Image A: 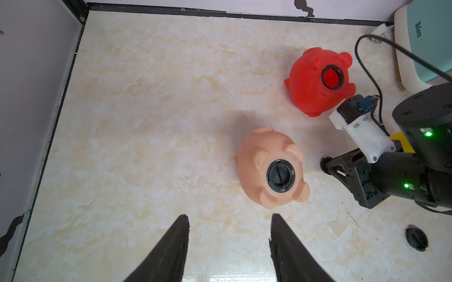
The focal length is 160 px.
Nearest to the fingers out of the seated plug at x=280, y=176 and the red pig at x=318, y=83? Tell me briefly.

The seated plug — that one's closer.

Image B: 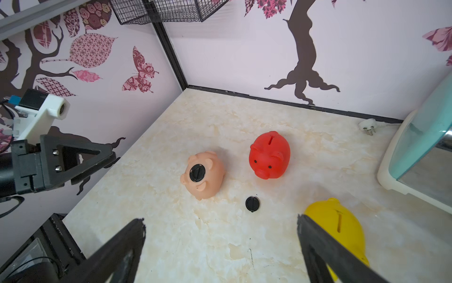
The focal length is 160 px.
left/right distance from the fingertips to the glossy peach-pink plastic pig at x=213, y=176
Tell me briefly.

Best guess: 2.1 cm to the left.

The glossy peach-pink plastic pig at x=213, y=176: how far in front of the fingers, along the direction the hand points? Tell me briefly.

Close to 25.5 cm.

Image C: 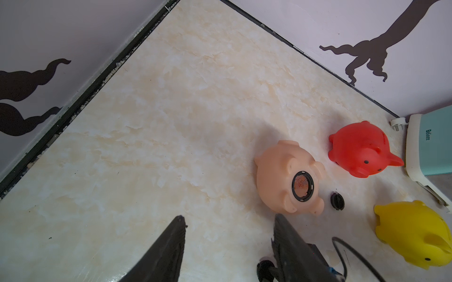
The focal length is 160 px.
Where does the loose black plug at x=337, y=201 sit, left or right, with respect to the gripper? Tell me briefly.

right

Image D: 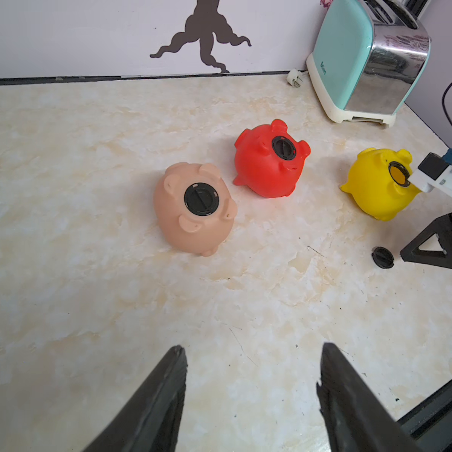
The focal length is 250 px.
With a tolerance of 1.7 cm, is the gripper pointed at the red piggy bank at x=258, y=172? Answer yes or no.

no

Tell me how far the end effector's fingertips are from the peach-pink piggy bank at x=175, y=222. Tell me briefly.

Estimated at 23.2 cm.

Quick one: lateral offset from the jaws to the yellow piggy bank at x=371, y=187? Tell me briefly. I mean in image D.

Looks like 20.7 cm to the right.

